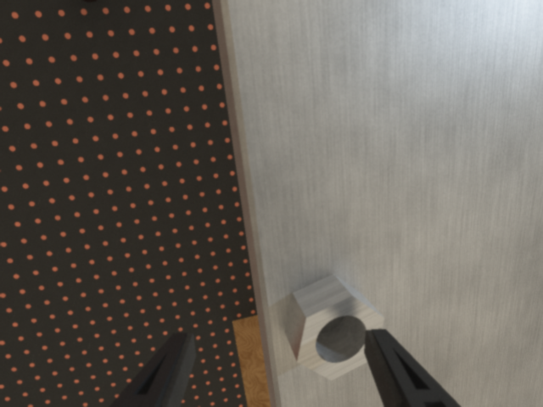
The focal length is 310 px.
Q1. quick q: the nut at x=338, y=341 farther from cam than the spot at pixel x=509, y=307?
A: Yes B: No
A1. B

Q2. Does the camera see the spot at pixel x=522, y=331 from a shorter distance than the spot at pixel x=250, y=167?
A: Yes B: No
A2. B

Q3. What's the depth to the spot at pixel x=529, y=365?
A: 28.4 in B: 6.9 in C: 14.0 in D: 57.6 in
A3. B

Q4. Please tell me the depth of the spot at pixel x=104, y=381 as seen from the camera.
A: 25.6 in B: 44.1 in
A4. B

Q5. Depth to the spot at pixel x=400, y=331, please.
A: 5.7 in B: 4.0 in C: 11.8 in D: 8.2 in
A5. A

